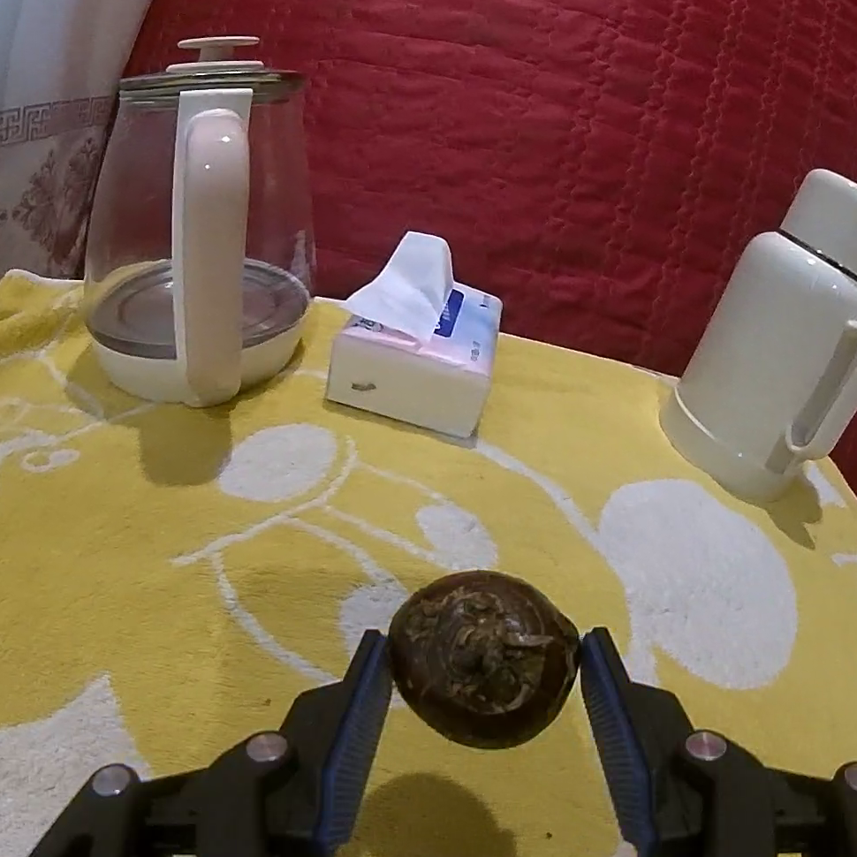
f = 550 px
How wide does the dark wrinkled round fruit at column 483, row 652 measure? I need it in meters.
0.04 m

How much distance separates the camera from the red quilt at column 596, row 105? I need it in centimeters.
65 cm

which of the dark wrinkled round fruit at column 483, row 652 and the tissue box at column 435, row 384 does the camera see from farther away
the tissue box

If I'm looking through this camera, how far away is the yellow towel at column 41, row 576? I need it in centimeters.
17 cm

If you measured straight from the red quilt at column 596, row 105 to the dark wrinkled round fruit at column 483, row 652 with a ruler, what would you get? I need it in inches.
34 in

